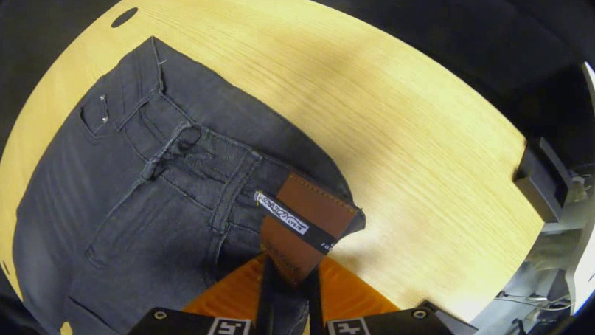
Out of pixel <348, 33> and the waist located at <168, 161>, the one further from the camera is pixel <348, 33>.
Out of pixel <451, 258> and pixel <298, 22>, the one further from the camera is pixel <298, 22>.
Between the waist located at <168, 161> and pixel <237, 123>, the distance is 5.7cm.
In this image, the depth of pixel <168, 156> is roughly 14.6cm.
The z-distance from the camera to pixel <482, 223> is 12.7cm.
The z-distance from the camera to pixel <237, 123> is 15.4cm.
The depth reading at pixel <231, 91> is 16.2cm.
